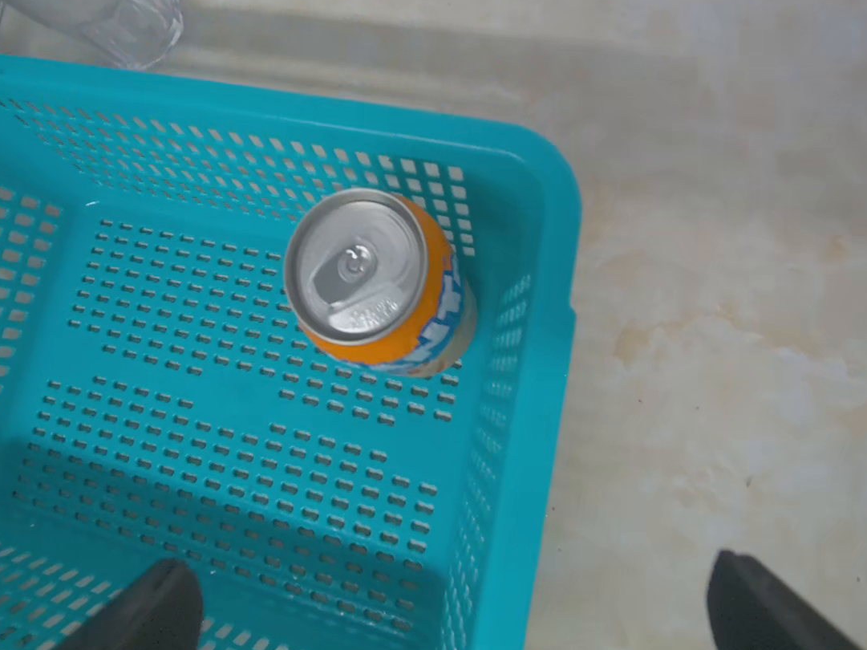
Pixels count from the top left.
[request] Is the pointing axis of your fingers within 2 in of the orange grapefruit can?
Options: Yes | No
[reply] Yes
[request] How far is the teal plastic basket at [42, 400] from the end of the gripper fingers?
Options: 23.8 in | 13.8 in
[reply] 13.8 in
[request] How far forward, along the gripper's axis, is the orange grapefruit can from the tips of the jaws?
Options: 4.1 in | 2.5 in
[reply] 4.1 in
